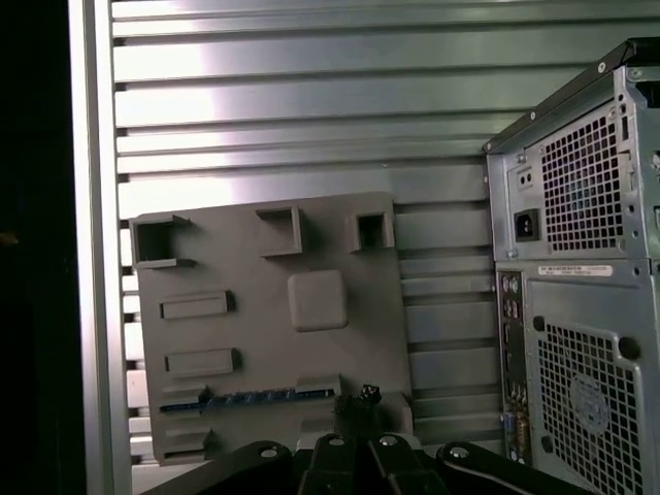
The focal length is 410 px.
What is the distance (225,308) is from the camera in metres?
0.328

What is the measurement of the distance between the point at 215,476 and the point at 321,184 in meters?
0.280

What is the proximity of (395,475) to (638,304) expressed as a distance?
0.161 metres

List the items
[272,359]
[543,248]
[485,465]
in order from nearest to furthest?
[485,465] < [543,248] < [272,359]

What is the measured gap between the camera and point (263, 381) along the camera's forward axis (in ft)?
1.108

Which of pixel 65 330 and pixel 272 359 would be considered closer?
pixel 272 359

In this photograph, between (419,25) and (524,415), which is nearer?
(524,415)

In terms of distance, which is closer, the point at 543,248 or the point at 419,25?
the point at 543,248

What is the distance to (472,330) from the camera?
1.148ft

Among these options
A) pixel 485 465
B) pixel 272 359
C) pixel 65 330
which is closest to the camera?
pixel 485 465

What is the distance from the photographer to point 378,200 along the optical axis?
0.347 meters

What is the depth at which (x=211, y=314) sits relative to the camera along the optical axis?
1.081ft

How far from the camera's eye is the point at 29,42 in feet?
3.785

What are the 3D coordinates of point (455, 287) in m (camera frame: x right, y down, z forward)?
(0.109, 0.029, 0.351)

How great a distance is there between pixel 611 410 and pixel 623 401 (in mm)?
12

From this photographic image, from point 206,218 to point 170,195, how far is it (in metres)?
0.040

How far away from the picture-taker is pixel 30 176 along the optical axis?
3.745 ft

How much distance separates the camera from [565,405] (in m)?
0.250

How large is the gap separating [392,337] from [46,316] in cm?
115.5

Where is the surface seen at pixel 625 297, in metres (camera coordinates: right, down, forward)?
(0.144, 0.022, 0.197)

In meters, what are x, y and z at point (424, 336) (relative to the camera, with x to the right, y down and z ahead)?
(0.082, 0.071, 0.349)

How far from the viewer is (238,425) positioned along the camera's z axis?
337mm

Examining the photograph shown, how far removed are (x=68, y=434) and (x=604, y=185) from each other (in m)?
1.357
